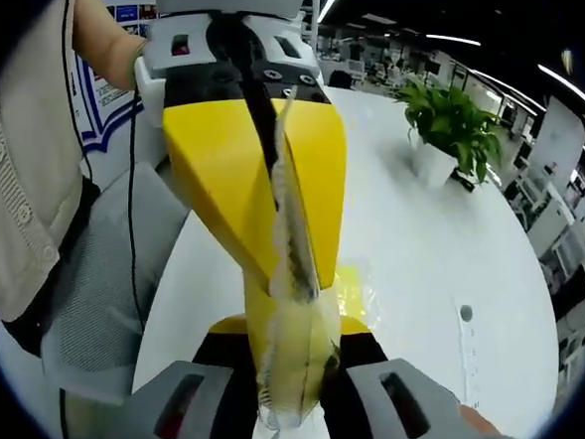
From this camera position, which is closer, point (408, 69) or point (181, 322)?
point (181, 322)

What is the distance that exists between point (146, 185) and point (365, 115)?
1.049 meters

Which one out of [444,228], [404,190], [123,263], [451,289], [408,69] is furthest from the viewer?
[408,69]

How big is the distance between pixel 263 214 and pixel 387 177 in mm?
619

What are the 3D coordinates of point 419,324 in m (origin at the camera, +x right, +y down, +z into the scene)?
(0.226, 0.184, 0.288)

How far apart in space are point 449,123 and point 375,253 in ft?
1.338

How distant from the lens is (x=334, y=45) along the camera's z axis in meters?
3.824

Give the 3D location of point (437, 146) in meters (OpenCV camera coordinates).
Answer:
(0.421, -0.213, 0.476)

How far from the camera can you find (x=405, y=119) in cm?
104.7

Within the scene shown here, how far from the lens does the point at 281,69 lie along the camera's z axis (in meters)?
0.061

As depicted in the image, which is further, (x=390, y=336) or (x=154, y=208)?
(x=154, y=208)

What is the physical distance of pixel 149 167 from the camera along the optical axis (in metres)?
0.345

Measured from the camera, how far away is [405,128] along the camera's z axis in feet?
3.014

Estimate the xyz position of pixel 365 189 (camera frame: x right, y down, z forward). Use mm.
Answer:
(191, -80, 528)

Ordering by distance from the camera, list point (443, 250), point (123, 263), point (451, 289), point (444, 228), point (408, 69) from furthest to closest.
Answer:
point (408, 69)
point (444, 228)
point (443, 250)
point (451, 289)
point (123, 263)

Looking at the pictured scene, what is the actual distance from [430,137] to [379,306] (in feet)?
1.606

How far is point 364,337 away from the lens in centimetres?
7.5

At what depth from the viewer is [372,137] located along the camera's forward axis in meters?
0.773

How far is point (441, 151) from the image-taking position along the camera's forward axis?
1.538 feet

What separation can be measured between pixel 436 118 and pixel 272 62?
0.559m

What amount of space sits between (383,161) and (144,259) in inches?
28.53

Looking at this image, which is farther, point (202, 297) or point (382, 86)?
point (382, 86)

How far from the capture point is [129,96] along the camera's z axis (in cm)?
108.3
